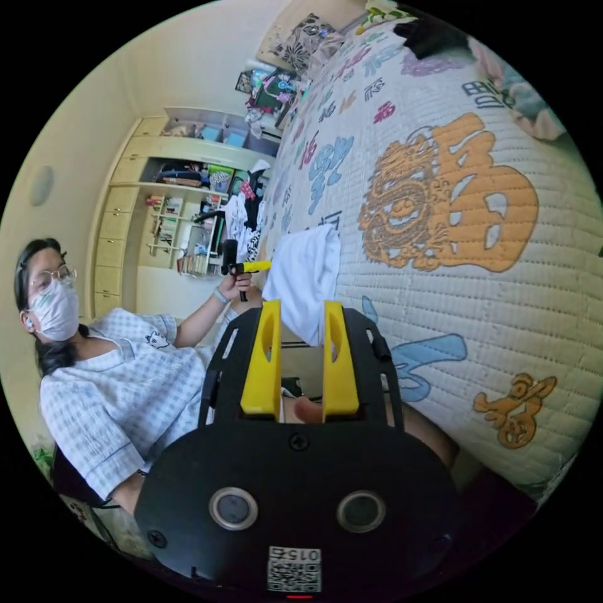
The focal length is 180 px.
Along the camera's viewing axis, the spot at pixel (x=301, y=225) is 347 mm out.
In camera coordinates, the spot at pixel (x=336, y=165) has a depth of 245 mm.
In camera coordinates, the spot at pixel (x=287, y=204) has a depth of 457 mm.
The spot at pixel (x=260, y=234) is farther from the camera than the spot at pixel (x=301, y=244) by 552 mm.
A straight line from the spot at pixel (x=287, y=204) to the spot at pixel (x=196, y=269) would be 2177 mm long.
